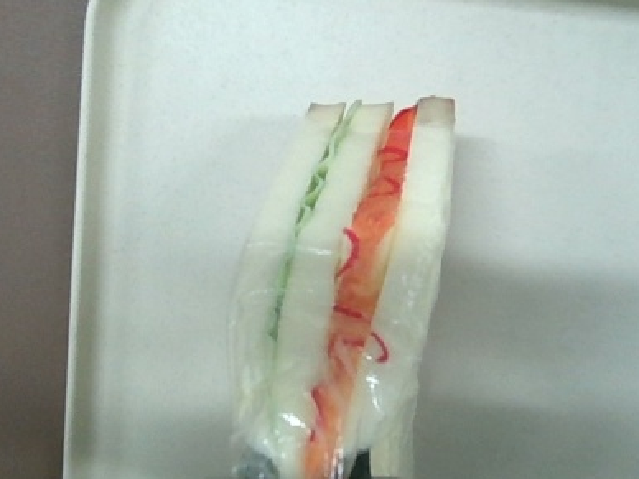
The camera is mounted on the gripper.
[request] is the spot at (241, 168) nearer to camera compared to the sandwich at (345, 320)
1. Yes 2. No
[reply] 2
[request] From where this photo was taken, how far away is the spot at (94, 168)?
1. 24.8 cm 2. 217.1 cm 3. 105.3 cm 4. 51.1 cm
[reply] 1
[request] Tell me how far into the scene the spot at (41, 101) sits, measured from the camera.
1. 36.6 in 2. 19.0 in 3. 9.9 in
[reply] 3
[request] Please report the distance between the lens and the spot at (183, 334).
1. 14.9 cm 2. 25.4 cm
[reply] 2
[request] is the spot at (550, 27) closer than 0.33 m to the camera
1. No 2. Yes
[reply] 2
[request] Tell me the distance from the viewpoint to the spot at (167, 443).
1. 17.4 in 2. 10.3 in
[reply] 2
